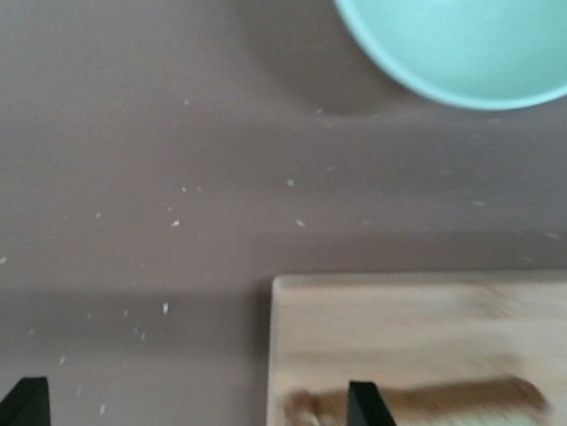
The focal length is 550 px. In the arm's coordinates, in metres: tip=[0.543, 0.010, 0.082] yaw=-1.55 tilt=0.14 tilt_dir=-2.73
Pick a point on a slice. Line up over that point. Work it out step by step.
Slice: at (487, 421)
Where the gripper would land: (202, 283)
Gap right in the image ≈ 0.123 m
Gap up in the image ≈ -0.058 m
Image right, in the arm's axes = (cos(yaw), sin(yaw)) = (cos(-1.55), sin(-1.55)) = (0.021, -1.000)
Image up, in the arm's axes = (-sin(yaw), cos(yaw)) = (1.000, 0.021)
Move = gap right × image right + gap up × image up = 0.123 × (0.021, -1.000) + (-0.058) × (1.000, 0.021) = (-0.055, -0.124) m
Goal = tip + move = (0.543, 0.010) + (-0.055, -0.124) = (0.488, -0.114) m
Distance to move = √((-0.055)² + (-0.124)²) = 0.136 m
Lined up before the move (within 0.02 m)? 0.136 ≥ 0.02, so no
